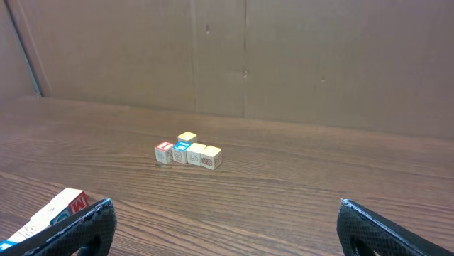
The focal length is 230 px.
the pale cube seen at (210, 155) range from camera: 420 millimeters
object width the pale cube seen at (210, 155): 37 millimeters
